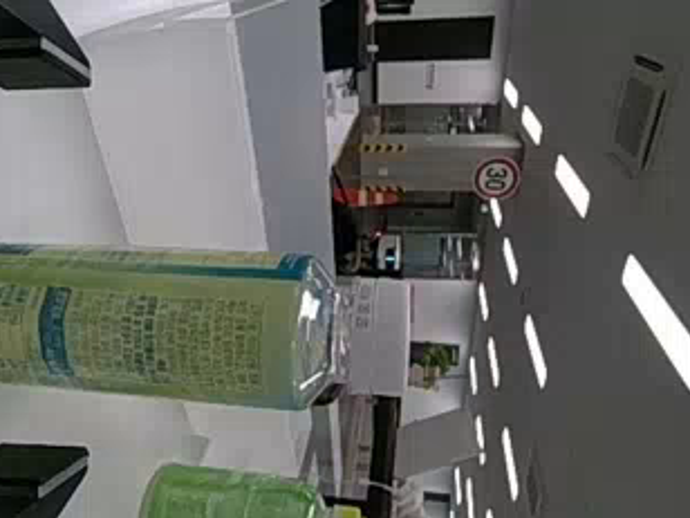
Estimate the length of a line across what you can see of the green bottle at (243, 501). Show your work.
True size ≈ 12.3 cm
Opposite edges: (144, 501), (321, 501)
Size in the image = 321 − 144 = 177 px
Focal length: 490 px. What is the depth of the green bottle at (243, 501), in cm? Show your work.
Distance from the camera = focal length × true size ÷ size in the image = 490 × 12.3 ÷ 177 = 34.1 cm
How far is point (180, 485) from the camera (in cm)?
34.1
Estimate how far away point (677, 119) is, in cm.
326.4
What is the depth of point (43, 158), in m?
0.24
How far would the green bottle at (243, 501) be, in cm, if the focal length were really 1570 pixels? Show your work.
Distance from the camera = focal length × true size ÷ size in the image = 1570 × 12.3 ÷ 177 = 109.1 cm
